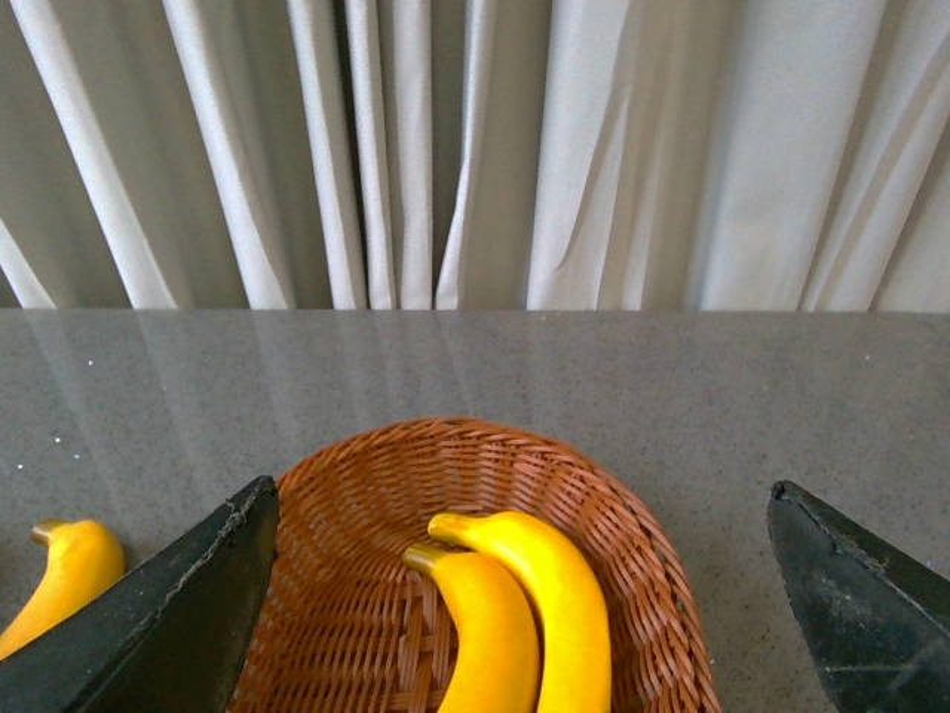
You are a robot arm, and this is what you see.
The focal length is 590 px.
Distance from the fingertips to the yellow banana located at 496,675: 190 millimeters.
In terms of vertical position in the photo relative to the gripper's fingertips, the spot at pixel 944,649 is further down.
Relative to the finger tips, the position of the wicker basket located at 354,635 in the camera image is lower.
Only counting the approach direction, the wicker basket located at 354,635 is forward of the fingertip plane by 125 millimeters.
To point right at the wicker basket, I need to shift 74 millimeters to the left and 216 millimeters down.
